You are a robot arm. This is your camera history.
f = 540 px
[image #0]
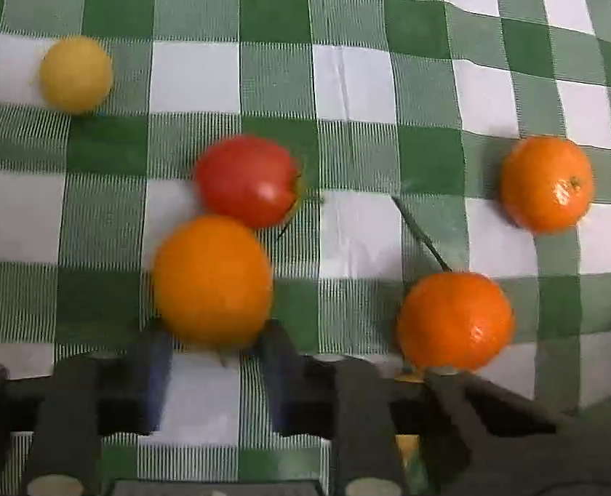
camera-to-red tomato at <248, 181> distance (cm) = 16.7
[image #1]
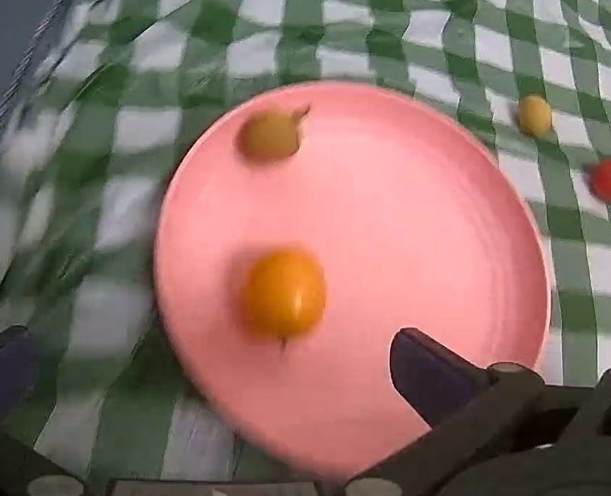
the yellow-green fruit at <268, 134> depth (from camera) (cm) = 26.7
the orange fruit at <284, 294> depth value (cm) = 22.9
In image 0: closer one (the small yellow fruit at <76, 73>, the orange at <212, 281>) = orange
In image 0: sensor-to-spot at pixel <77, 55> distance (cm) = 16.4
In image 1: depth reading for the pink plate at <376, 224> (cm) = 28.5
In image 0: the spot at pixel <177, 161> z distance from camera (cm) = 18.3
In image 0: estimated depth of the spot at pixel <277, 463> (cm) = 17.6
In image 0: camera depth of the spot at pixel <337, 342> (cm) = 18.8
